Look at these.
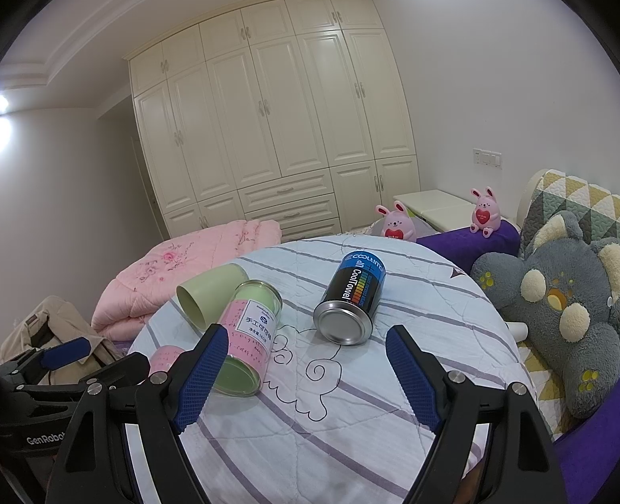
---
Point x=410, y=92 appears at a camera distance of 1.57 m.
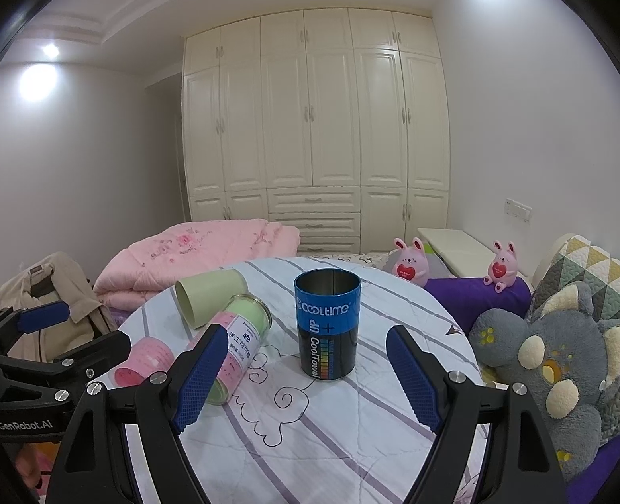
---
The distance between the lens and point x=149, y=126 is 2.51 m.
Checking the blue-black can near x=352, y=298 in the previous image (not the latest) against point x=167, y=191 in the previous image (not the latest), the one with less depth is the blue-black can near x=352, y=298 in the previous image (not the latest).
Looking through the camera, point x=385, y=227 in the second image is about 2.04 m away.
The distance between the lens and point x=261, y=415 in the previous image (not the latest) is 0.19 m.
